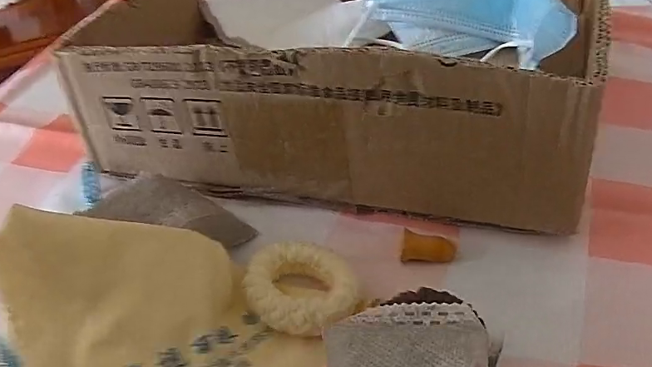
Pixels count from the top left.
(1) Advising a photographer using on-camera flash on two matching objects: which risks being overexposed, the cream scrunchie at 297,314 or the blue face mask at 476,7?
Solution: The cream scrunchie.
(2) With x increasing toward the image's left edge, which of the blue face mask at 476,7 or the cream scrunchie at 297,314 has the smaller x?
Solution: The blue face mask.
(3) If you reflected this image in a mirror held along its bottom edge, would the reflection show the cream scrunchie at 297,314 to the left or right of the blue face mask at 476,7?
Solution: Left.
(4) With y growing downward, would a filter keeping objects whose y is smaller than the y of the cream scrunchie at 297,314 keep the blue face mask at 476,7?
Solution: Yes.
